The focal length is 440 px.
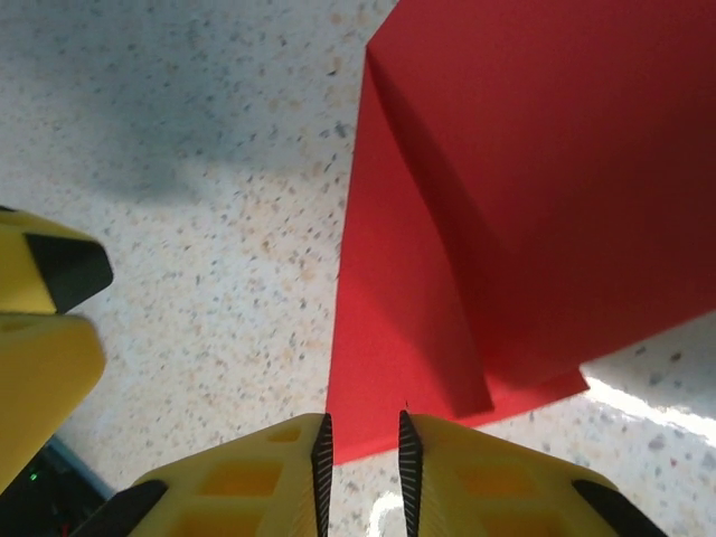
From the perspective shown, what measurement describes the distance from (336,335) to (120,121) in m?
0.14

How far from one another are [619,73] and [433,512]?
8.8 centimetres

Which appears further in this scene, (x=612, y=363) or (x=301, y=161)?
(x=301, y=161)

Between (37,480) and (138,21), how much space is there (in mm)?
345

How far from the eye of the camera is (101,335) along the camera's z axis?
10.02 inches

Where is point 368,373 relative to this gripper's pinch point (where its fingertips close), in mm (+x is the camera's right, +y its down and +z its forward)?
(1, -3, 46)

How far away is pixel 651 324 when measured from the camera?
9.4 centimetres

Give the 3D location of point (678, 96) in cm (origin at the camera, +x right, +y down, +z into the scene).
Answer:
(6.0, -3.3, 8.2)

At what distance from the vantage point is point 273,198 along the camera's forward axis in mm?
151

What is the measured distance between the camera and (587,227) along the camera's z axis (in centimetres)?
9.5

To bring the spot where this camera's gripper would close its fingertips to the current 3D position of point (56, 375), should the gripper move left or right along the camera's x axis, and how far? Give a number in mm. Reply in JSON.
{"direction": "left", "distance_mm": 63}

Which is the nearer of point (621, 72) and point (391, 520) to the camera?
point (621, 72)

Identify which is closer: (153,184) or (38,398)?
(38,398)

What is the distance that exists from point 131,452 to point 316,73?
0.26 meters

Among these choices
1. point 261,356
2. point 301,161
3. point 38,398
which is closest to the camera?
point 38,398

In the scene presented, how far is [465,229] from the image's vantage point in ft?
0.36

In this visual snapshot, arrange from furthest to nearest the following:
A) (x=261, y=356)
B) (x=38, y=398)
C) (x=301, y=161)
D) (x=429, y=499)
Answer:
(x=261, y=356) > (x=301, y=161) > (x=38, y=398) > (x=429, y=499)

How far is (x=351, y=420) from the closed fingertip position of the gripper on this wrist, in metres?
0.06

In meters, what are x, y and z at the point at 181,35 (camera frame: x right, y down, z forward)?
(-0.065, -0.086, 0.157)

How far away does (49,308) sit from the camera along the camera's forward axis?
0.461 ft

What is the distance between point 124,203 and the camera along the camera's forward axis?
20.6 centimetres

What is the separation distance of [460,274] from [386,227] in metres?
0.03

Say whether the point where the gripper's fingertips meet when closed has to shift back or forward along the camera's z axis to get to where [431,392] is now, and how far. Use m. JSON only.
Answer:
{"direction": "forward", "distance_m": 0.032}

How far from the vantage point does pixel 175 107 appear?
169 millimetres

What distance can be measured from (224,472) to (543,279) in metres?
0.08

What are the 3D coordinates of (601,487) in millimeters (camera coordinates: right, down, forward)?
(34, 30, 61)

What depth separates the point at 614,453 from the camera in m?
0.11
